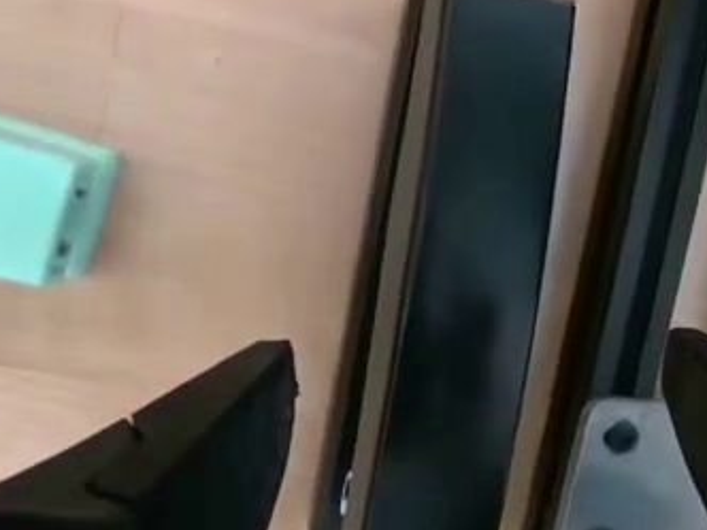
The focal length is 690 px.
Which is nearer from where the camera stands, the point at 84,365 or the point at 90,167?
the point at 90,167

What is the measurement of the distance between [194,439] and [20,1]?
14.1 centimetres

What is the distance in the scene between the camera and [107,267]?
18.2 cm

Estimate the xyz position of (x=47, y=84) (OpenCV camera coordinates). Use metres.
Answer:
(-0.074, -0.044, 0.173)

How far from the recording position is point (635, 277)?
0.590 ft

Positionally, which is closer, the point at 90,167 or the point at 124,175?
the point at 90,167

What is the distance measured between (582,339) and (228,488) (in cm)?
13.6

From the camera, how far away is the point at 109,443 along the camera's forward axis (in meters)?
0.071

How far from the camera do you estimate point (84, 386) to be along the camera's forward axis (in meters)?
0.187

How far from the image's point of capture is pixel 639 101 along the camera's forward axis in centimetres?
18.2

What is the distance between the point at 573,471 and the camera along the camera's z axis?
187 millimetres

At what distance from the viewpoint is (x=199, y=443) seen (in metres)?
0.072

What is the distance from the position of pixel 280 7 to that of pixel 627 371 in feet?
0.442

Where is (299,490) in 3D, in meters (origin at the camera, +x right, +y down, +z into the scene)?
(-0.015, 0.064, 0.200)

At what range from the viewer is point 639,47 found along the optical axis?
18.9 centimetres

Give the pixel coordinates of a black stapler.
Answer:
(450, 279)

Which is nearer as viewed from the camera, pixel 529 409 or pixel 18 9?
pixel 18 9

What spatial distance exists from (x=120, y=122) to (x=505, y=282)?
4.08 inches
